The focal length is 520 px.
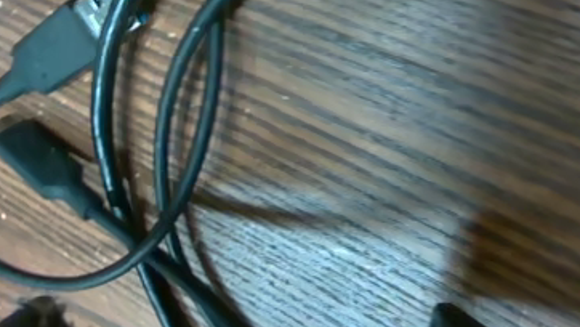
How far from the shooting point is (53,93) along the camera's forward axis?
0.13m

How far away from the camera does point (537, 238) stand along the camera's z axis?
10.0 cm

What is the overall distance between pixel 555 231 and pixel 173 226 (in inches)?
3.32

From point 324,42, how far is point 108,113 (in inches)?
2.17

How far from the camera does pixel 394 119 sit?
4.01 inches

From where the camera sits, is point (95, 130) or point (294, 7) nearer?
point (294, 7)

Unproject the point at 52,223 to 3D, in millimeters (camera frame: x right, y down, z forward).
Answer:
(-70, 18, 148)

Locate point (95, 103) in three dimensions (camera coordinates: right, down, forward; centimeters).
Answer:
(-4.6, -1.4, 11.9)

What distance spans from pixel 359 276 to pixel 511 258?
3.1cm

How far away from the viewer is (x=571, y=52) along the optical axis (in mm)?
87

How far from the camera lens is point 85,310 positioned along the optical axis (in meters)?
0.15

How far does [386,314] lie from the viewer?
4.60 inches

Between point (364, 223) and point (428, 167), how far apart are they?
0.02 m

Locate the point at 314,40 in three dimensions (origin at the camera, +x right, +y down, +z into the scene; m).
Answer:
(0.005, -0.024, 0.102)

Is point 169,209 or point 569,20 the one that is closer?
point 569,20

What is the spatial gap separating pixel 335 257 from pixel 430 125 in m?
0.04

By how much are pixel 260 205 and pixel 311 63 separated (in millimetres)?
35

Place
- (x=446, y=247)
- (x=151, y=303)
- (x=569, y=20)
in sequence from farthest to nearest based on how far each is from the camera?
(x=151, y=303) → (x=446, y=247) → (x=569, y=20)

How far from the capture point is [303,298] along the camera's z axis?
12.4 cm

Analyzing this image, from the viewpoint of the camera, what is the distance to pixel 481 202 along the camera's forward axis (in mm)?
101

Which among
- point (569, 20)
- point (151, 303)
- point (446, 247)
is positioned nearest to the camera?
point (569, 20)

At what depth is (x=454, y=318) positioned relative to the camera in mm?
89
